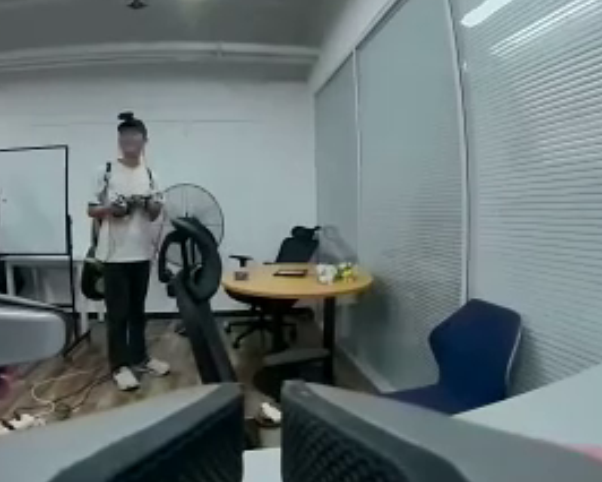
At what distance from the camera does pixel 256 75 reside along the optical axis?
11.047ft

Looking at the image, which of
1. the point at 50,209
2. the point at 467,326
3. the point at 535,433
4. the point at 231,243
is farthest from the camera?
the point at 231,243

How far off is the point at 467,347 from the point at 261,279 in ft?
4.125

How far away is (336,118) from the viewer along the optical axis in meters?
2.834

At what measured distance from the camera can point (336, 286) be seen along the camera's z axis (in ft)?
6.415

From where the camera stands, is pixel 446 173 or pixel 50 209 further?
pixel 50 209

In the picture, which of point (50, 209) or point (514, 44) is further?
point (50, 209)

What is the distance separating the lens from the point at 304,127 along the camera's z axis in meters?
3.473

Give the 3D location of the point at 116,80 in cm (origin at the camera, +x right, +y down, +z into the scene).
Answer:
(-189.6, -166.8, 303.3)

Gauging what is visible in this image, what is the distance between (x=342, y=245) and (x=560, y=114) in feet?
6.642

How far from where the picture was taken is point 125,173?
2.119m

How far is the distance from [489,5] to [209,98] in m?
2.820

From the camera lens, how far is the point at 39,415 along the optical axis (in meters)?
1.524

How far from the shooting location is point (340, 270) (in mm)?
2135

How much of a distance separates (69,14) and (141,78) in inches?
43.12

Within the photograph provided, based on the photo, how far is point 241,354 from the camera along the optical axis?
8.995ft

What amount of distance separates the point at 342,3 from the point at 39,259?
329.5 cm

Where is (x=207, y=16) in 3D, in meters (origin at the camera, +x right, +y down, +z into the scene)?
(-0.930, -2.308, 3.032)

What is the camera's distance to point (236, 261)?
3.377 metres

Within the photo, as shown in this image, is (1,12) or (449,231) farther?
(1,12)

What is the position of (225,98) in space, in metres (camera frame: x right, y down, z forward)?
(-0.769, -1.477, 3.310)

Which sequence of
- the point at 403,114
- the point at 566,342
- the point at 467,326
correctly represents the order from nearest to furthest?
the point at 566,342 → the point at 467,326 → the point at 403,114

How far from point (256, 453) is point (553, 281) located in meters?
1.004
